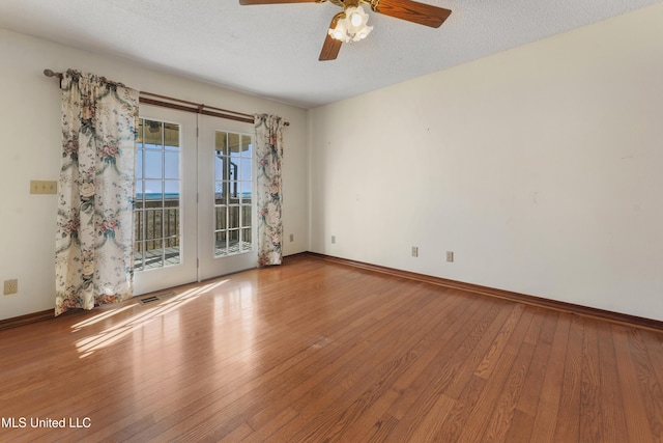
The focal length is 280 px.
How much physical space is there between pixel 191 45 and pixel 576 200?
151 inches

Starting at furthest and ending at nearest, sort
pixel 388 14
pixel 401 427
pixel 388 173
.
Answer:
pixel 388 173 → pixel 388 14 → pixel 401 427

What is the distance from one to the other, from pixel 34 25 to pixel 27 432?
293 cm

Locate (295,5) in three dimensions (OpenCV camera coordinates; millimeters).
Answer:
(-264, -1594, 2094)

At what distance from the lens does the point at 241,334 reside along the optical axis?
2.25 metres

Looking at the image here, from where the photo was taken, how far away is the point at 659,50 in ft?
7.30

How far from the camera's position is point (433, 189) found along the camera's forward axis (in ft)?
11.4

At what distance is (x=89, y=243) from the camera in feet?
8.66

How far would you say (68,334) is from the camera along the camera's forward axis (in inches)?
88.7

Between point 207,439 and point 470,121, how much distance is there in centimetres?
352

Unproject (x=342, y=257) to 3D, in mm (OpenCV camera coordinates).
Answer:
(174, 582, 4539)

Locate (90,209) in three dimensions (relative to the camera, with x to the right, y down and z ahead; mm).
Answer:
(-2246, -116, 2639)

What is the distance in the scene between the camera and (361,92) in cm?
404

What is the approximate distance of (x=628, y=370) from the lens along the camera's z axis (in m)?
1.78

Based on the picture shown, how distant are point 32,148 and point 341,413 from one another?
3.27 m

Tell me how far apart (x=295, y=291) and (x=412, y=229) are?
1.68 m

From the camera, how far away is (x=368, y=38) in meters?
2.56

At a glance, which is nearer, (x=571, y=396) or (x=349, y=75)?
(x=571, y=396)

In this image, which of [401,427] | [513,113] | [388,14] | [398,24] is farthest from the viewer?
[513,113]

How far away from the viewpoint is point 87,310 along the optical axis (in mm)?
2707

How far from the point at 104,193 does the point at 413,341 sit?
10.3 ft

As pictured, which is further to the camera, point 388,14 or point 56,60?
point 56,60
